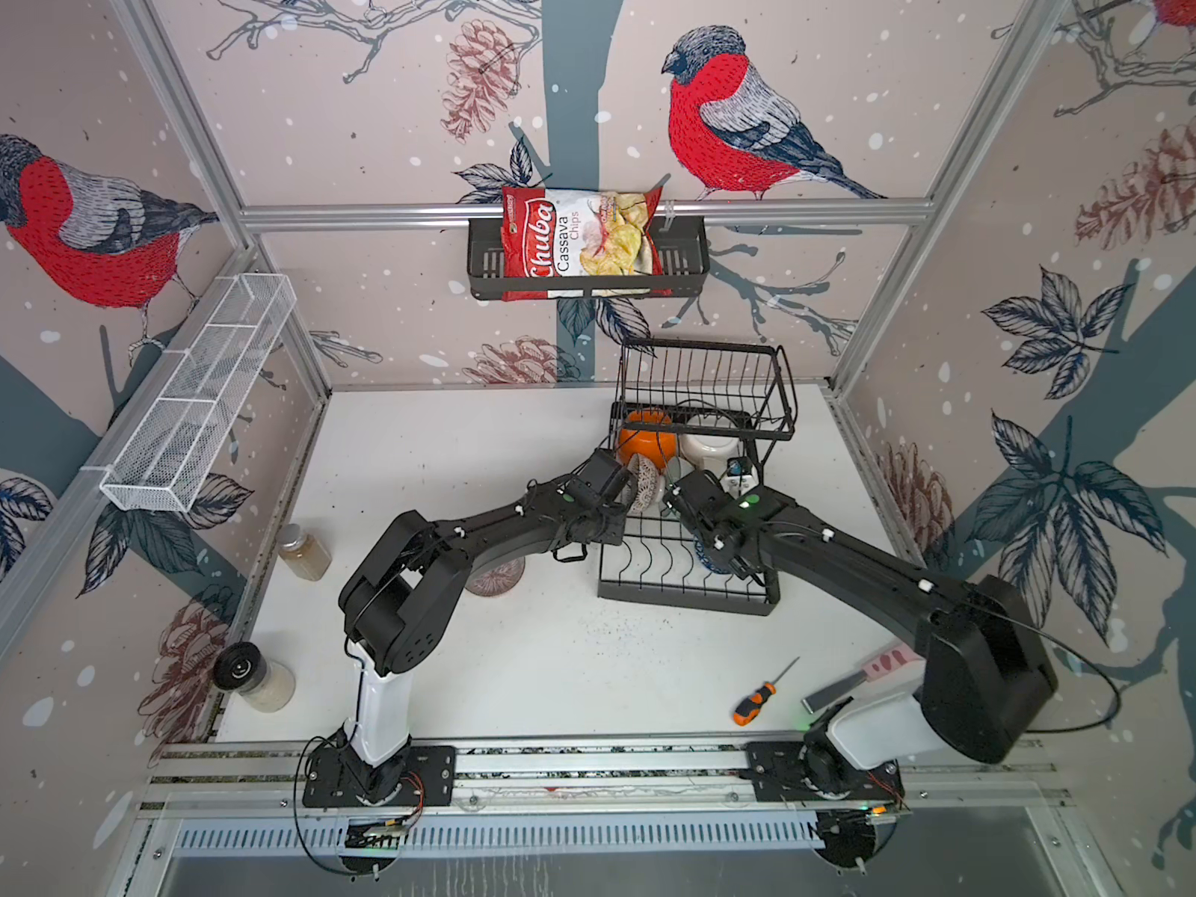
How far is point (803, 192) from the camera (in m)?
0.95
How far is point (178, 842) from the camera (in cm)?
70.6
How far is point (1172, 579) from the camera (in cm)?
59.5
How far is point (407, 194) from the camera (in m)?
0.94
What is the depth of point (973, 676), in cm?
41.9
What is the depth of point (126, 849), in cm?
70.6
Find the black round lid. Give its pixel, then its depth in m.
(239, 656), 0.742 m
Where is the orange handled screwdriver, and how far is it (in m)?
(750, 709), 0.790 m
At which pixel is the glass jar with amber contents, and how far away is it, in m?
(301, 552), 0.882 m
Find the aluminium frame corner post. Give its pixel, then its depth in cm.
(136, 19), 71.4 cm
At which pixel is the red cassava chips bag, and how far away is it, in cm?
(544, 231), 88.2 cm
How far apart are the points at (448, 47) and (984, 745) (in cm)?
101.2
